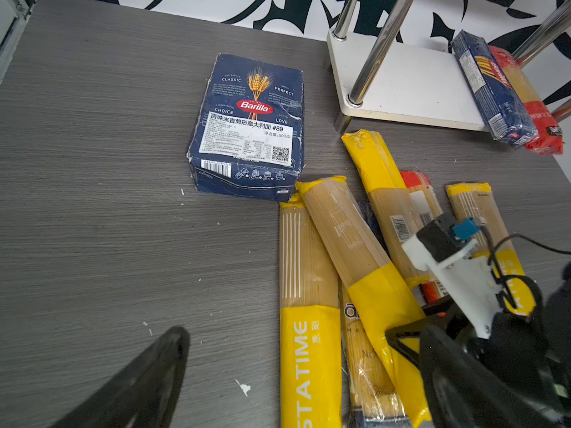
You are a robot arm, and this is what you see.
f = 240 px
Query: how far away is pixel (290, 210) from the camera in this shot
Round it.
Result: About 35 centimetres
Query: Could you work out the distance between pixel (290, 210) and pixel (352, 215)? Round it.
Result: About 9 centimetres
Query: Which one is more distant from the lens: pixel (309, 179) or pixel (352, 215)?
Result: Pixel (309, 179)
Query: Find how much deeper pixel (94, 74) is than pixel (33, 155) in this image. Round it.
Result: About 6 centimetres
